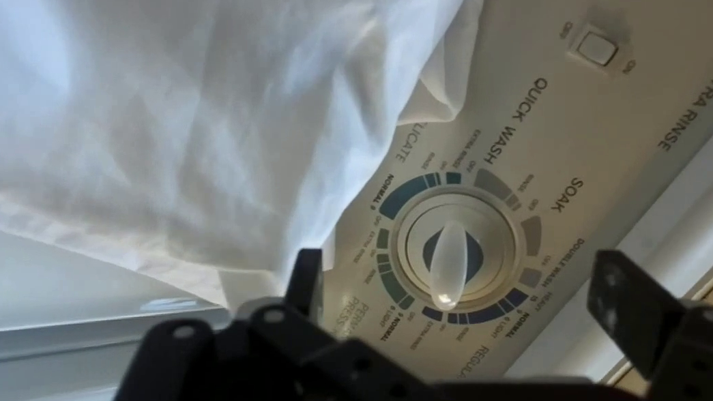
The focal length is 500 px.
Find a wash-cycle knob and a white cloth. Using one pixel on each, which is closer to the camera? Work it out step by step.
Wash-cycle knob: pixel (456, 251), depth ~ 24.9 cm
White cloth: pixel (214, 108), depth ~ 15.6 cm
Compare the depths: 15.6 < 24.9
Closer: white cloth
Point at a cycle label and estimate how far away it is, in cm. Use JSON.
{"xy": [411, 144], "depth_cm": 26.2}
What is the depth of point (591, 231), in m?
0.253
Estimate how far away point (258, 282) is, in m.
0.164
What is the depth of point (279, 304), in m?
0.117
